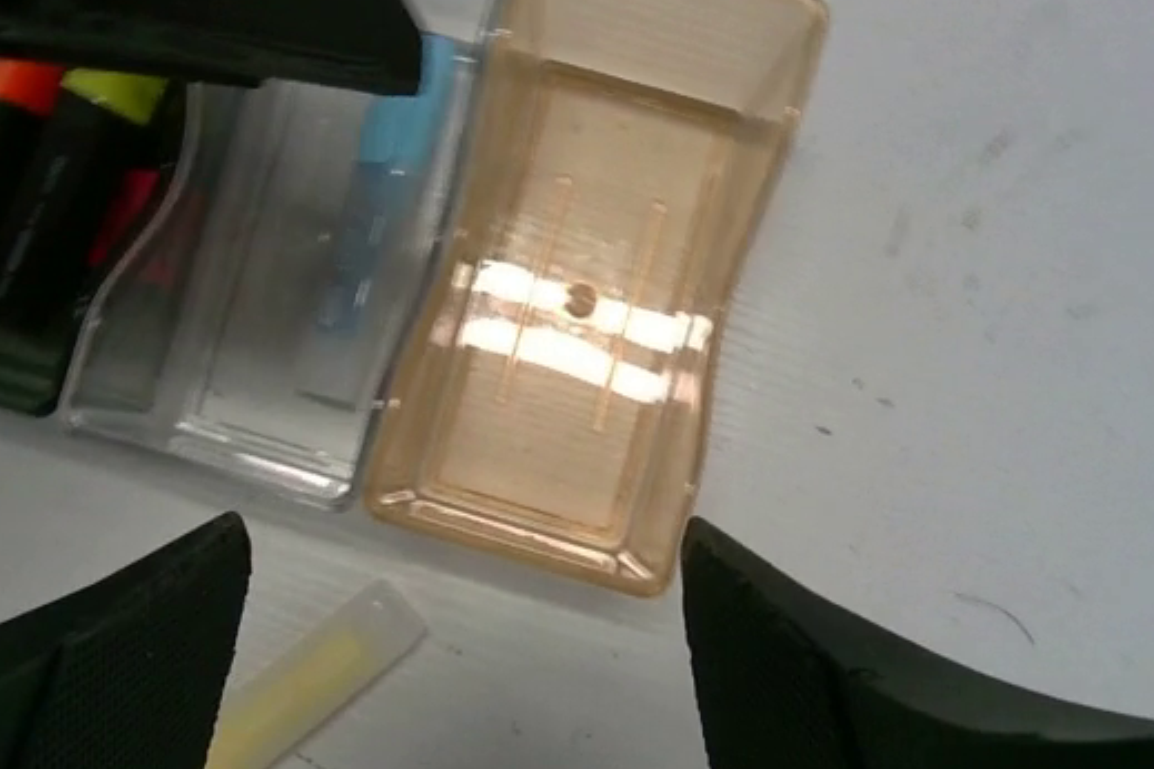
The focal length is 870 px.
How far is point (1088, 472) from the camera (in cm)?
27.7
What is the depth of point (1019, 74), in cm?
28.2
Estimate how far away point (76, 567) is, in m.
0.285
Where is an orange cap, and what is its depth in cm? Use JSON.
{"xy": [25, 83], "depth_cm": 26.4}
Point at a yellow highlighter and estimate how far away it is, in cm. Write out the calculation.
Location: (272, 714)
Edge pixels: (265, 671), (313, 730)
Span in the image = √((313 − 265)² + (730 − 671)²) = 76 px
Real span ≈ 2.4 cm
Distance = focal length × real span ÷ span in the image = 870 × 2.4 ÷ 76 = 27.5 cm
